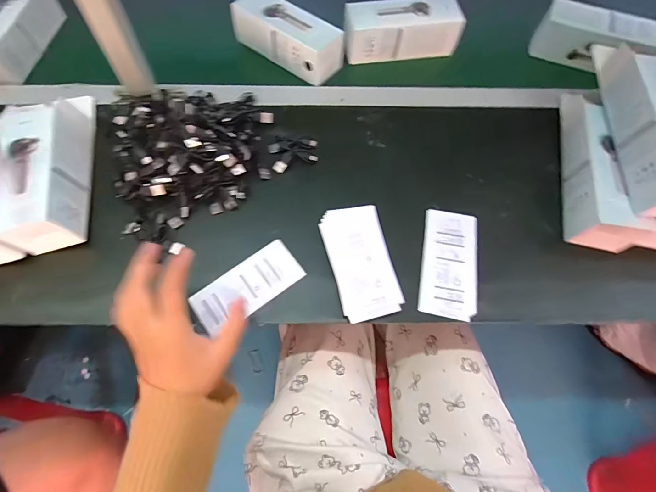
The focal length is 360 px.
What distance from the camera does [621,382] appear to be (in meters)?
1.077

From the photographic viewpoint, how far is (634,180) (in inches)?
15.38

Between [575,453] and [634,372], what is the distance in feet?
0.941

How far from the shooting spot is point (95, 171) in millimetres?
444

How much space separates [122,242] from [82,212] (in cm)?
5.9

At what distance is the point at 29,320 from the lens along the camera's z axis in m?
0.385

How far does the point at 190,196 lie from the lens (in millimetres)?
423

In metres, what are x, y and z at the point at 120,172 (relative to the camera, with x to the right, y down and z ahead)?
(-0.263, -0.093, 0.443)

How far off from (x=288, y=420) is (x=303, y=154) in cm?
33.9

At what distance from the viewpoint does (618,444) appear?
1.016m

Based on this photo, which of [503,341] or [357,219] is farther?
[503,341]

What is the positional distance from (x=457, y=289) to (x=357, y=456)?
233 millimetres

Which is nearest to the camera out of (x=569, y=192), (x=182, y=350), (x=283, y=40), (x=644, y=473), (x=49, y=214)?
(x=182, y=350)

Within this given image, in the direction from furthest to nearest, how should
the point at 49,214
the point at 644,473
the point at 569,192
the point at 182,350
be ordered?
the point at 644,473
the point at 569,192
the point at 49,214
the point at 182,350

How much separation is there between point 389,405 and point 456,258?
0.941 feet

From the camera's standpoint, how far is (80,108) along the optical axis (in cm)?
46.9

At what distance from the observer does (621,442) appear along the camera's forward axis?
1.033m

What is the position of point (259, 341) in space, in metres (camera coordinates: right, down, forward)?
(-0.199, 0.274, 1.049)

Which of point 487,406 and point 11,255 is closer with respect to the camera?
point 11,255

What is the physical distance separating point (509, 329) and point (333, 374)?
2.550 feet

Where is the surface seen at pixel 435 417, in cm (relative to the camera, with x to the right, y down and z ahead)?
(14.2, 22.7, 49.4)

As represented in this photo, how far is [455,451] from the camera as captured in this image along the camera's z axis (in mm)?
471

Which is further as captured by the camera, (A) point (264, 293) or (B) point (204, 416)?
(A) point (264, 293)
